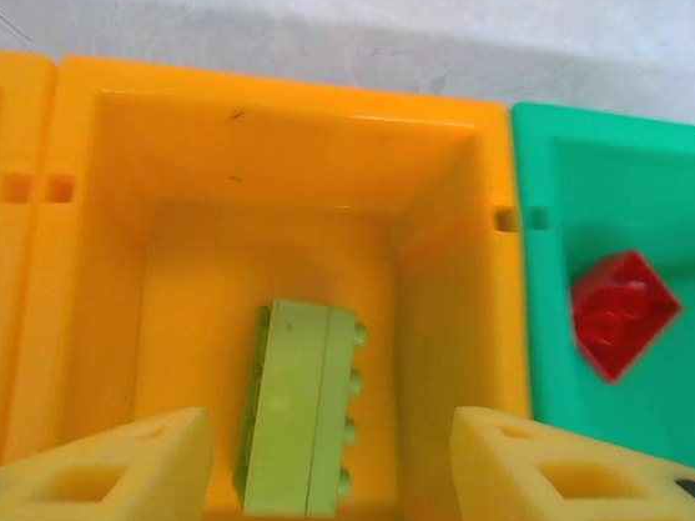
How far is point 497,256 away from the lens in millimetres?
131

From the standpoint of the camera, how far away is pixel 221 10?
0.210 m

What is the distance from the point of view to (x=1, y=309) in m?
0.102

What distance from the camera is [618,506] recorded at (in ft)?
0.197

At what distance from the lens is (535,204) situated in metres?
0.136

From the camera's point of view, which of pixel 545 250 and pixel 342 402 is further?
pixel 342 402

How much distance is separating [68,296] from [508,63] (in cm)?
22.0

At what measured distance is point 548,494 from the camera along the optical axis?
0.205 feet

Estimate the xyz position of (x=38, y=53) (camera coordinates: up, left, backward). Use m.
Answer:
(0.084, 0.125, -0.189)

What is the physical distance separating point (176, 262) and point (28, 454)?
0.093m

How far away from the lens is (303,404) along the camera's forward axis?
154 mm

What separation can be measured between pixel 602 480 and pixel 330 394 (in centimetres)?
9.6

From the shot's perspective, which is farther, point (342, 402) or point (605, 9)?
point (605, 9)

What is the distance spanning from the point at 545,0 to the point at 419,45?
0.259 ft

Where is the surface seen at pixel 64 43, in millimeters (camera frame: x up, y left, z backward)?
(89, 116, -192)

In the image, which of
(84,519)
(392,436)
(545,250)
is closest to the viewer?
(84,519)

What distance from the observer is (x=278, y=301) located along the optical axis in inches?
6.22
